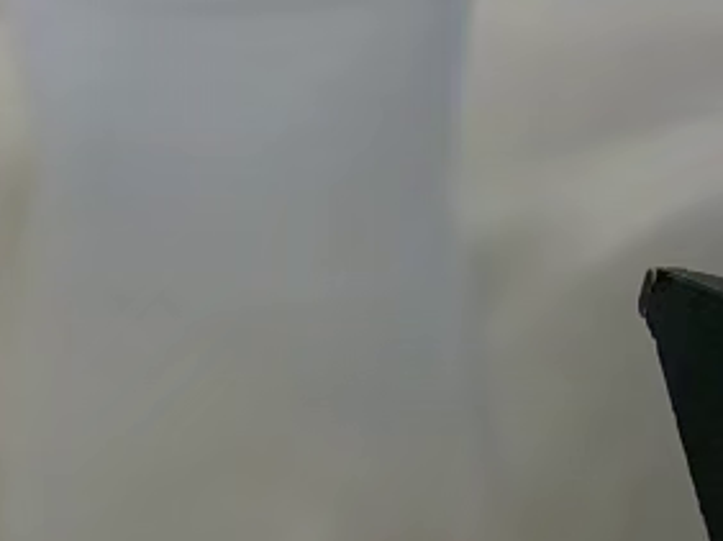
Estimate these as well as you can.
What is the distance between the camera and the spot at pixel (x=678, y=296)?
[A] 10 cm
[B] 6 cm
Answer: A
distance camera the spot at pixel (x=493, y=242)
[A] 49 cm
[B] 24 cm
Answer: B
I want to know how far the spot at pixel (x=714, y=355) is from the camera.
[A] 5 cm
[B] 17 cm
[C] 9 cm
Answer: C
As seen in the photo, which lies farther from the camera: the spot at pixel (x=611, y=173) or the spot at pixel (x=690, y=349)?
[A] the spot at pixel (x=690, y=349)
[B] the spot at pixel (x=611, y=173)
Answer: B
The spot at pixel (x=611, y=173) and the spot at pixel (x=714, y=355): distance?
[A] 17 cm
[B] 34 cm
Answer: A
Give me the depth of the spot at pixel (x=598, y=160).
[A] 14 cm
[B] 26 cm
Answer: B
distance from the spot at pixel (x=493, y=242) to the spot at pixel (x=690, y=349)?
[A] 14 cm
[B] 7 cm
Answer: A
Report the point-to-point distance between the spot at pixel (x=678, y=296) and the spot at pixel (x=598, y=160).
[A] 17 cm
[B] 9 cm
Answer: A
